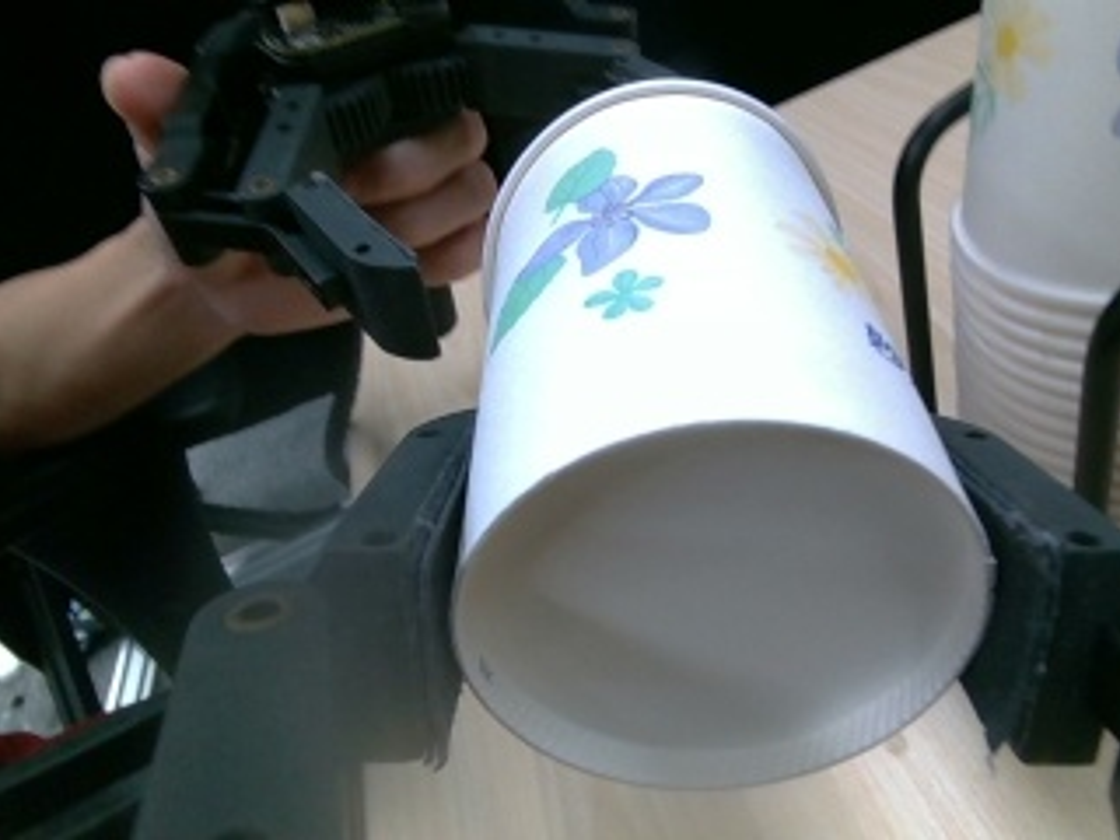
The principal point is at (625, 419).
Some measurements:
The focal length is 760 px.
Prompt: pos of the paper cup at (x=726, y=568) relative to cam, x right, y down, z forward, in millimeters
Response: (8, 13, 64)

